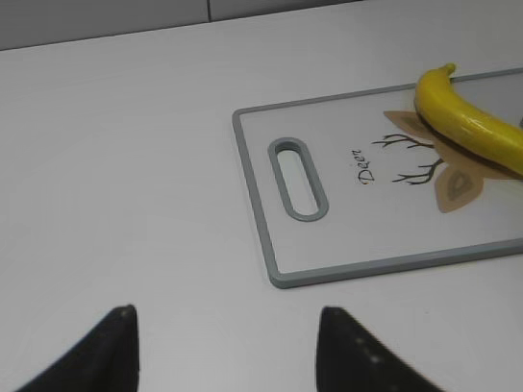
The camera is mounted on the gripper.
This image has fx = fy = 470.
### How far must the arm move sideways so the gripper is aligned with the grey-rimmed board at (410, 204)? I need it in centimeters. Round it.
Right by 17 centimetres.

### Is the gripper going to be short of the grey-rimmed board even after moving 20 centimetres in the direction it points?
Yes.

